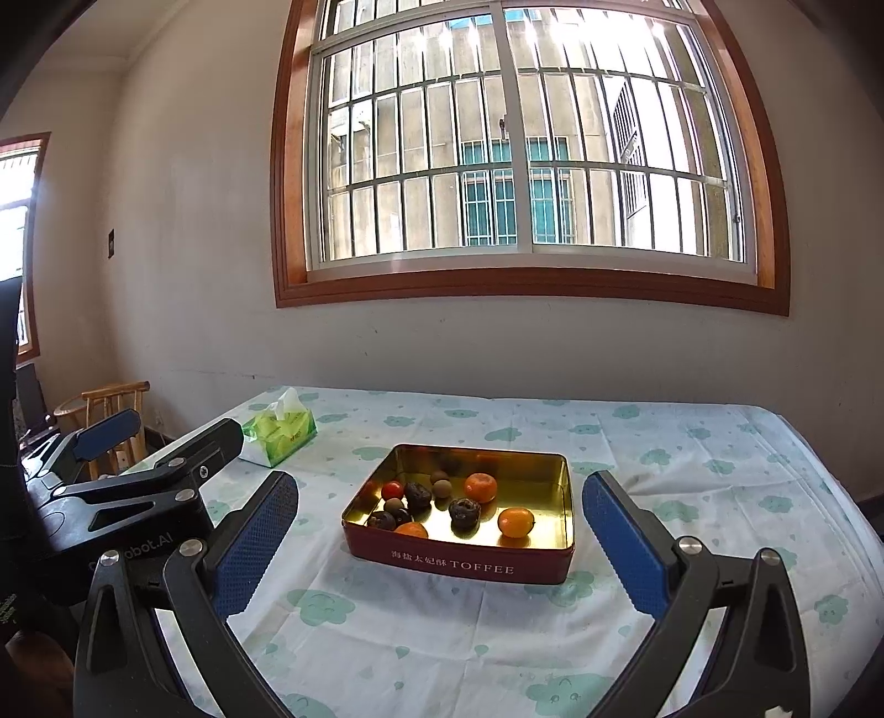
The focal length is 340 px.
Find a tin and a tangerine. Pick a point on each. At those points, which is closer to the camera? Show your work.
Tin: at (459, 561), depth ≈ 28.7 cm
Tangerine: at (479, 487), depth ≈ 40.1 cm
Depths: 28.7 < 40.1
Answer: tin
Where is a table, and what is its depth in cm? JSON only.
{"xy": [690, 442], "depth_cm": 47.8}
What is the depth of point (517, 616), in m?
0.242
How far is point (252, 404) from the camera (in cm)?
77.7
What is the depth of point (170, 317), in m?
1.256
